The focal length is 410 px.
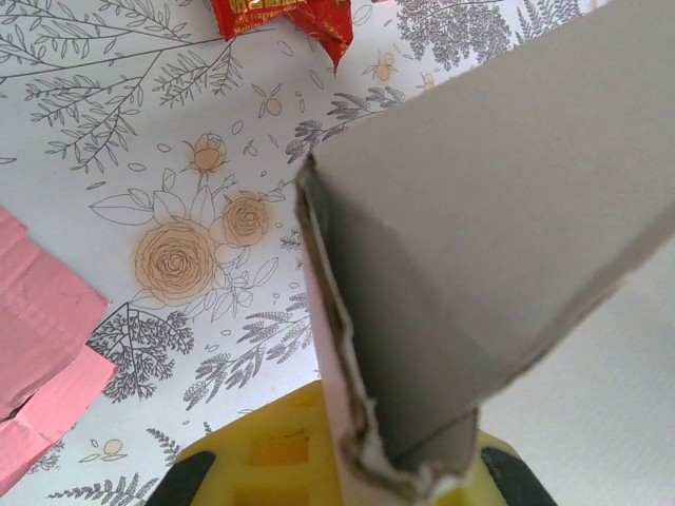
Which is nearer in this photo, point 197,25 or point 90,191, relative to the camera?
point 90,191

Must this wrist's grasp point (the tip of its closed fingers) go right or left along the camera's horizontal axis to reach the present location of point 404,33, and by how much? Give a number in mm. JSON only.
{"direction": "right", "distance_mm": 42}

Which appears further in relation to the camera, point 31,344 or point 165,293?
point 165,293

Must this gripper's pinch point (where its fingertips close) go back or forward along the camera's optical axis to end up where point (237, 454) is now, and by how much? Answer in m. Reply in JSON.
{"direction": "back", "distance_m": 0.031}

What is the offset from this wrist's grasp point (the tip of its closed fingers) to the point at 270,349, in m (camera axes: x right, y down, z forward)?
(-0.043, 0.021, 0.144)

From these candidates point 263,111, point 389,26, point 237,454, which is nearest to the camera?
point 237,454

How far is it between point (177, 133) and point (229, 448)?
6.72 inches

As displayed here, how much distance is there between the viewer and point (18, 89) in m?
0.16

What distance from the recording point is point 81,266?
6.96 inches

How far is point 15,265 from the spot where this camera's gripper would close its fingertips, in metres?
0.14

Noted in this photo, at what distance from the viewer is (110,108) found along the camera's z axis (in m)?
0.18

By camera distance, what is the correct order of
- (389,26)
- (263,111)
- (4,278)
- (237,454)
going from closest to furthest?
(237,454) → (4,278) → (263,111) → (389,26)

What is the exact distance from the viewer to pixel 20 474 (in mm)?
165

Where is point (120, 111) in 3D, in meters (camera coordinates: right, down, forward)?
(-0.098, -0.063, 0.181)

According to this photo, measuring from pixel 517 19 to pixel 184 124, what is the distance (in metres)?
0.33

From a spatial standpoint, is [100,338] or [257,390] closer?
[100,338]

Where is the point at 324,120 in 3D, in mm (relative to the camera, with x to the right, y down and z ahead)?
(-10, -80, 248)

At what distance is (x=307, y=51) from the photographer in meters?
0.24

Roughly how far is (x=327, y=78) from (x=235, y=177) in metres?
0.09

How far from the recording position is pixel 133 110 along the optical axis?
18.4 centimetres

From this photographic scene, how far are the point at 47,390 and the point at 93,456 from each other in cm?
4.3

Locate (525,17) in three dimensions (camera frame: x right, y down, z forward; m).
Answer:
(0.170, -0.218, 0.375)

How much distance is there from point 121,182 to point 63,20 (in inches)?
2.65

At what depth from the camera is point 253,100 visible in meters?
0.22

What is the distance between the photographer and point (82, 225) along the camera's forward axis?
17.6cm

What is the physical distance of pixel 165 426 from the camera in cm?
20.4

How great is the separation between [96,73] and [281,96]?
0.09 m
